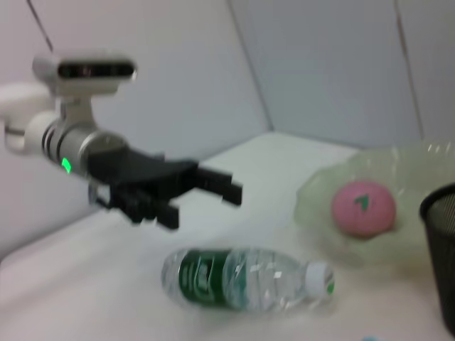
Question: In the frame, is the bottle to the right or to the left of the peach?
Answer: left

Question: For moving the peach to the bottle, state the direction in the image: up or down.
Answer: down

Question: Would the bottle be narrow enough to fit between fingers spread 10 cm apart? Return a boolean.
Answer: true

